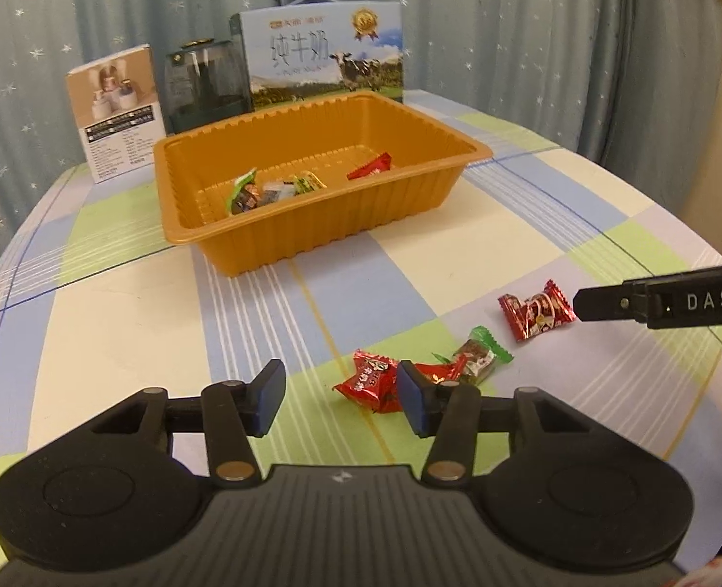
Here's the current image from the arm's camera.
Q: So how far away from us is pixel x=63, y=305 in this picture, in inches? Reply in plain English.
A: The z-distance from the camera to pixel x=63, y=305 is 9.4 inches.
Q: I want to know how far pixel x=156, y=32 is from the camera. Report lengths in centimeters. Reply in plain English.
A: The range from the camera to pixel x=156, y=32 is 49.7 centimeters.
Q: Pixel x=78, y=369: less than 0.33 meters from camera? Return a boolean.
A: true
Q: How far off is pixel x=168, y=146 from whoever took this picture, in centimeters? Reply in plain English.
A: Looking through the camera, pixel x=168, y=146 is about 31.5 centimeters away.
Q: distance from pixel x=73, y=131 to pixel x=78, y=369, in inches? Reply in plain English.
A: The actual distance between pixel x=73, y=131 and pixel x=78, y=369 is close to 24.8 inches.
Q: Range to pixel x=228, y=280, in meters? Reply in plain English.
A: The distance from the camera to pixel x=228, y=280 is 0.262 meters.
